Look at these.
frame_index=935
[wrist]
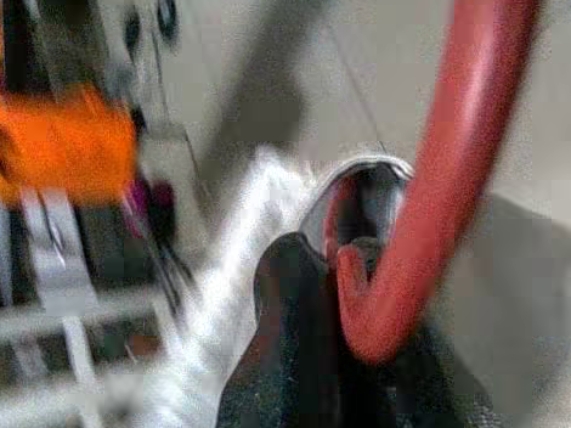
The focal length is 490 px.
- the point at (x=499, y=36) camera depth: 47 mm
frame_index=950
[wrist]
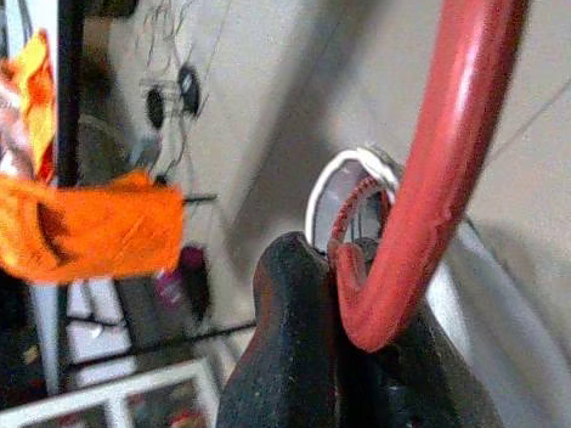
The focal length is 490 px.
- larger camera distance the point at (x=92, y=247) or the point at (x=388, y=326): The point at (x=92, y=247)
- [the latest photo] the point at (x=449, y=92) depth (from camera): 59 mm
